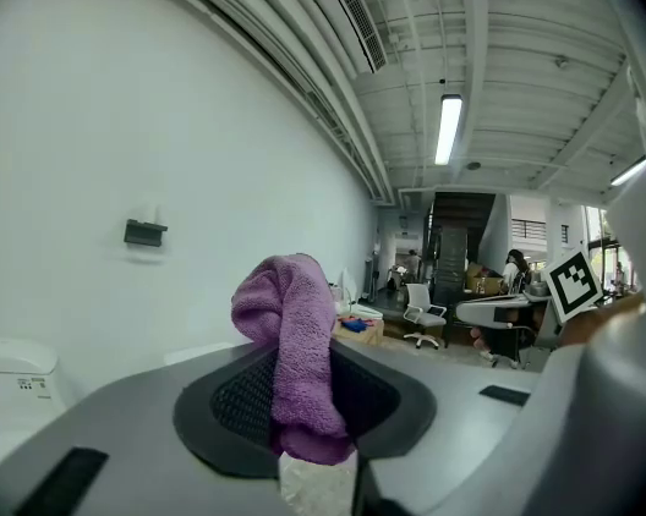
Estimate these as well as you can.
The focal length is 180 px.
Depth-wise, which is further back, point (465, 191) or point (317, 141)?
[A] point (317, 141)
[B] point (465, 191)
B
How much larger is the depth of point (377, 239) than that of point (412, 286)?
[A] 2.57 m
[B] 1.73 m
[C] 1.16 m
B
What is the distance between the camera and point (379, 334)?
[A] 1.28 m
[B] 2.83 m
A
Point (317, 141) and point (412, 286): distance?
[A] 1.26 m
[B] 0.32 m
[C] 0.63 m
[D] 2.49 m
D
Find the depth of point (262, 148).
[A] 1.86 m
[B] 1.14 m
B
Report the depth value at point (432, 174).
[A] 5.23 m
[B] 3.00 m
B
